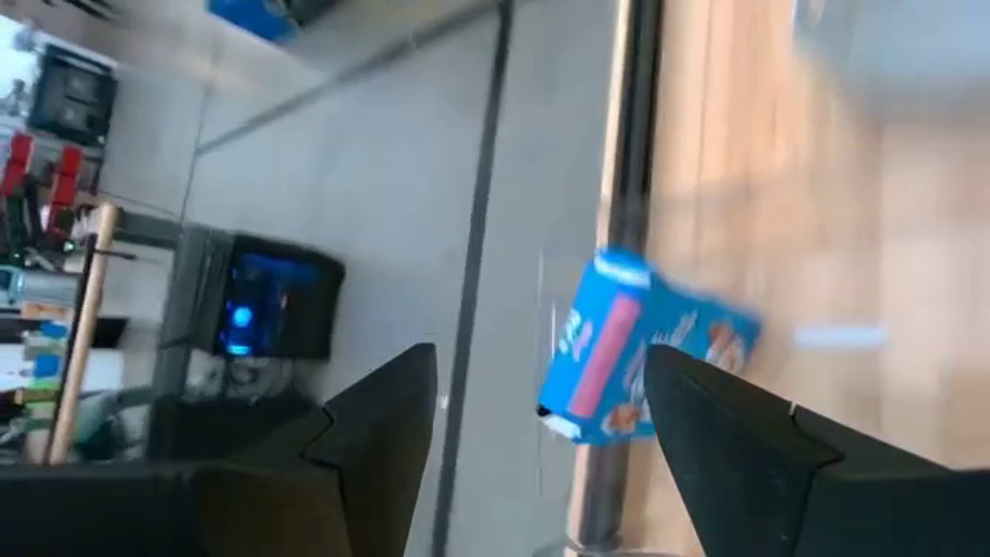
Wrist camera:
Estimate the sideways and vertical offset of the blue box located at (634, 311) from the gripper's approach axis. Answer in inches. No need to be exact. 2 inches to the right and 1 inch down
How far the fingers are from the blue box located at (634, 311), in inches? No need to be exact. 4 inches
